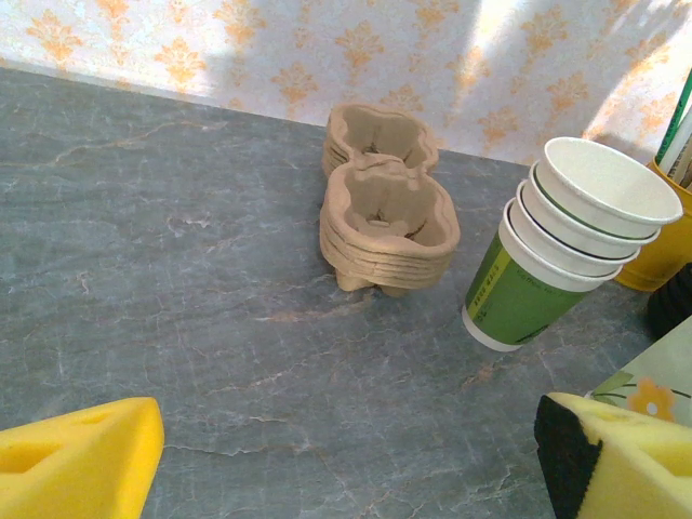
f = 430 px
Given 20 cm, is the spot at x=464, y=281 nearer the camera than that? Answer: Nope
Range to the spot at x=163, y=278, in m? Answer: About 0.338 m.
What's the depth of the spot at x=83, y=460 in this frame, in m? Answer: About 0.069 m from the camera.
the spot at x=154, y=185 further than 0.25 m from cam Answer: Yep
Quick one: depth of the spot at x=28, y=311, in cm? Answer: The depth is 29.4 cm.
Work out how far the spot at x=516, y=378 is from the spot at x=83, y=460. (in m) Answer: 0.336 m
